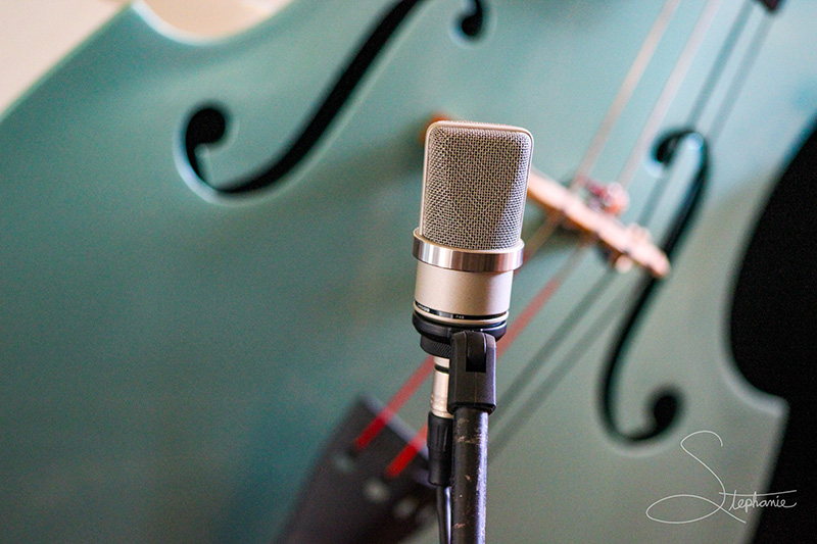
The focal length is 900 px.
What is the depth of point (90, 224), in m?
0.67
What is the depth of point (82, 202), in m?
0.67
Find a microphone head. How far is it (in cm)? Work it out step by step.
Location: (475, 185)
Endpoints: (466, 249), (483, 124)
Apparent size = √((483 - 466)² + (249 - 124)²) = 126 px
Actual size ≈ 6.4 cm
Distance = focal length × actual size / apparent size = 900 × 6.4 / 126 = 45.7 cm
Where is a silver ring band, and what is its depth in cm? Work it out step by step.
Location: (467, 256)
Endpoints: (413, 251), (521, 261)
Apparent size = √((521 - 413)² + (261 - 251)²) = 108 px
Actual size ≈ 5.5 cm
Distance = focal length × actual size / apparent size = 900 × 5.5 / 108 = 45.8 cm
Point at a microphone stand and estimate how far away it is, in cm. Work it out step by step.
Location: (463, 435)
Endpoints: (457, 543), (469, 331)
Apparent size = √((469 - 457)² + (543 - 331)²) = 212 px
Actual size ≈ 10.1 cm
Distance = focal length × actual size / apparent size = 900 × 10.1 / 212 = 42.9 cm
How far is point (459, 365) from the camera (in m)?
0.43
